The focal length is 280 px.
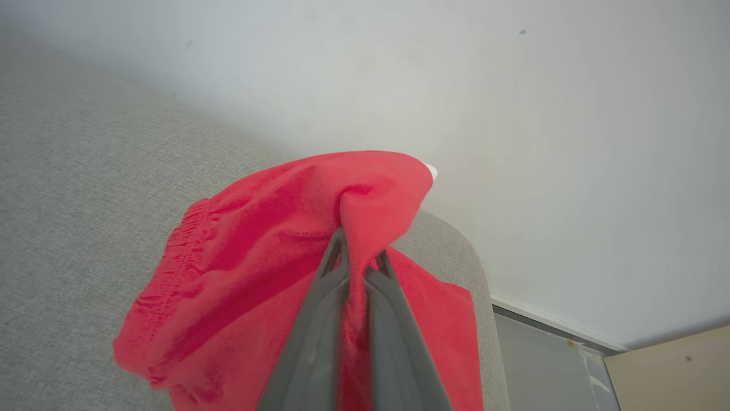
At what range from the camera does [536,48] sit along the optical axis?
12.64 inches

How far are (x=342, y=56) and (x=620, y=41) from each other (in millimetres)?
328

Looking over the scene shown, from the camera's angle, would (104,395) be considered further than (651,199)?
No

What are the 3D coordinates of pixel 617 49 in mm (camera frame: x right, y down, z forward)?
(294, -205, 307)

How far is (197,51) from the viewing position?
378mm

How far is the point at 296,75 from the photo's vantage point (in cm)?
38.3

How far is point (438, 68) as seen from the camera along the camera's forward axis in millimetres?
351

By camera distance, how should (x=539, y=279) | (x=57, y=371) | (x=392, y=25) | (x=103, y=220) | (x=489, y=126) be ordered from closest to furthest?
(x=57, y=371), (x=103, y=220), (x=392, y=25), (x=489, y=126), (x=539, y=279)

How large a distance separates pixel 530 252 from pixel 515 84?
0.329 m

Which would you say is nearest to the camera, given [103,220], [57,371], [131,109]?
[57,371]

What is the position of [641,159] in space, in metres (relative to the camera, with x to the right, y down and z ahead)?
(0.401, -0.096, 0.386)

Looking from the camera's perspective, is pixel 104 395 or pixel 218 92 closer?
pixel 104 395

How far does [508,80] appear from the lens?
0.349 meters

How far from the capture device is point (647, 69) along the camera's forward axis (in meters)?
0.314

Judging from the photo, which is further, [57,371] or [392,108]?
[392,108]

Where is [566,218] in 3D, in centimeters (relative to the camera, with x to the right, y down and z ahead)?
(34.9, -1.3, 47.5)

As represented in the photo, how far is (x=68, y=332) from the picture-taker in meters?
0.153

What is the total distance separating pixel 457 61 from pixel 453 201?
0.222m

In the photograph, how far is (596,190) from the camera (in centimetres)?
43.1

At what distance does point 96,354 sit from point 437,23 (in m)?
0.427

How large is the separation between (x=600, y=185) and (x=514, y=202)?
0.124 m

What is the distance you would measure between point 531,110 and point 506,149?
0.060 m

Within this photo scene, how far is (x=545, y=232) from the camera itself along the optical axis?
0.503 m
